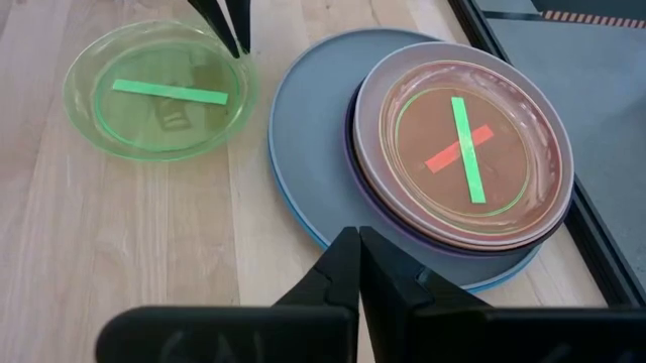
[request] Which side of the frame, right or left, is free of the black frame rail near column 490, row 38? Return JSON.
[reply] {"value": "left"}
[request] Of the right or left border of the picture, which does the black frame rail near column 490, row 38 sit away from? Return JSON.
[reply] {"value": "left"}
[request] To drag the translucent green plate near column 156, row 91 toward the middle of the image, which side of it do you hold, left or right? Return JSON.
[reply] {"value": "right"}
